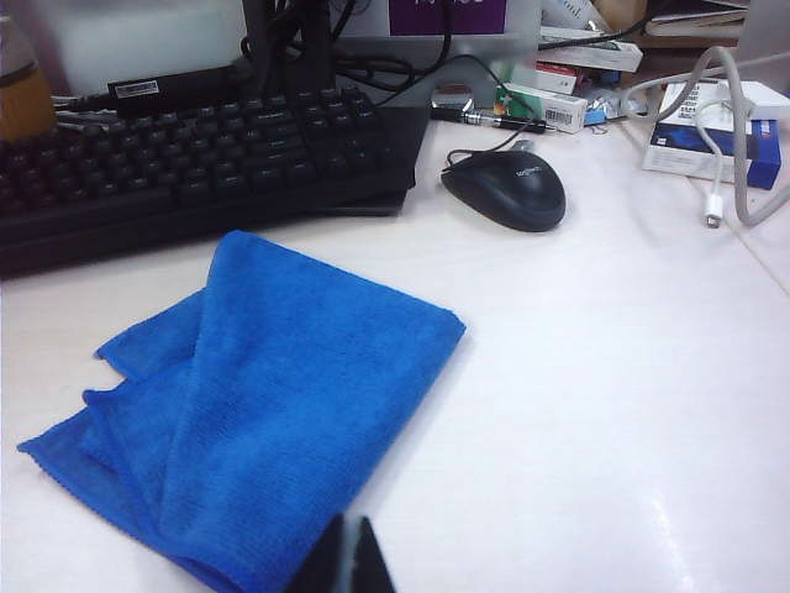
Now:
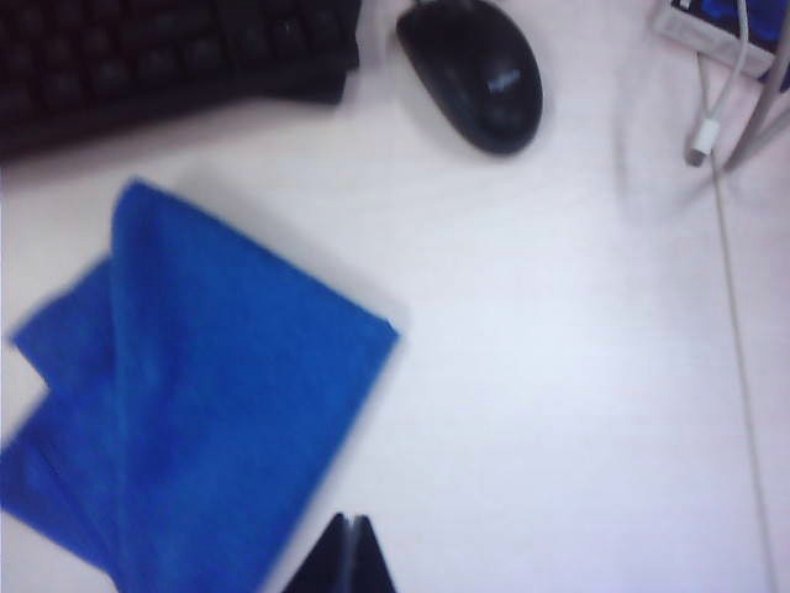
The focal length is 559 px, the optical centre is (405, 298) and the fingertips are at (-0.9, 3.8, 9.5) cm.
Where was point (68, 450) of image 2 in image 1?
[131, 419]
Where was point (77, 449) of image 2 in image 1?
[140, 418]
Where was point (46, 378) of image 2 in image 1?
[124, 374]
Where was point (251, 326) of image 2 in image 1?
[328, 318]
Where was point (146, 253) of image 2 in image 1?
[239, 267]
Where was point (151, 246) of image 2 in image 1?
[244, 264]
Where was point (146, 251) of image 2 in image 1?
[239, 266]
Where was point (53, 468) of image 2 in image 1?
[113, 434]
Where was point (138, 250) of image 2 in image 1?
[233, 268]
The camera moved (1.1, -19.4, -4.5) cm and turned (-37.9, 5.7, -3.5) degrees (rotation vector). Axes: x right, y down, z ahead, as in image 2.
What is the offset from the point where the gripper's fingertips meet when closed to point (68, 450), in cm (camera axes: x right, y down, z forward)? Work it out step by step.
Match in image 1: (131, 419)
Lens distortion: small
Corrected for the turn = (131, 419) rotated by (37.9, -5.7, 3.5) degrees = (30, 1)
Shift in y = 1 − 450 = -449 px
Pixels from centre = 1 − 298 = -297 px
Depth = (focal length × move down − pixels from centre × move ahead) / shift = (559 × (-19.4) − (-297) × (-4.5)) / (-449) = (-10844.6 − 1336.5) / (-449) = -12181.1 / (-449) = 27.1 cm
Right of the camera = (x − centre x) × depth / focal length = (68 − 405) × 27.1 / 559 = -16.3 cm
Down from the camera = (y − centre y) × depth / focal length = (450 − 298) × 27.1 / 559 = 7.4 cm
From the fingertips = (right, down, depth) − fingertips = (-16.3, 7.4, 27.1) − (-0.9, 3.8, 9.5) = (-15.4, 3.6, 17.6) cm
If I closed now, would that point be between the fingertips? no
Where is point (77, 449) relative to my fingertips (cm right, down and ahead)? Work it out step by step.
Match in image 1: (140, 418)
Lens distortion: small
Corrected for the turn = (140, 418) rotated by (37.9, -5.7, 3.5) degrees = (40, 1)
Shift in y = 1 − 449 = -448 px
Pixels from centre = 1 − 298 = -297 px
Depth = (focal length × move down − pixels from centre × move ahead) / shift = (559 × (-19.4) − (-297) × (-4.5)) / (-448) = (-10844.6 − 1336.5) / (-448) = -12181.1 / (-448) = 27.2 cm
Right of the camera ≈ -15.8 cm
Down from the camera ≈ 7.3 cm
From the fingertips = (right, down, depth) − fingertips = (-15.8, 7.3, 27.2) − (-0.9, 3.8, 9.5) = (-14.9, 3.5, 17.7) cm
If I closed now, would that point be between the fingertips? no
